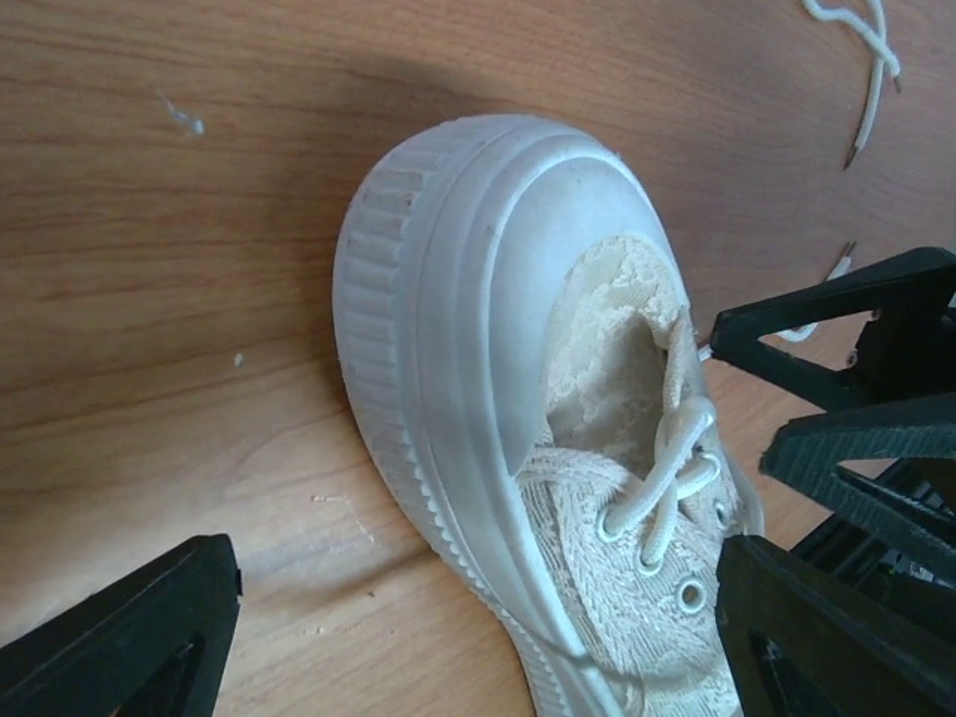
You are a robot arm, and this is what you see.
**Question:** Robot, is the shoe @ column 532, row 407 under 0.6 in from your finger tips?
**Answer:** nope

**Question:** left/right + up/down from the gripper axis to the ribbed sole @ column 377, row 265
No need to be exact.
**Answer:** left by 2 cm, up by 4 cm

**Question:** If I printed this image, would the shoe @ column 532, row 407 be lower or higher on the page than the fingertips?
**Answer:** higher

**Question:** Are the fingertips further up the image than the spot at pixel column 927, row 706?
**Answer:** yep

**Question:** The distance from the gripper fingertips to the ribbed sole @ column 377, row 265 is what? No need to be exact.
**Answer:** 6 cm

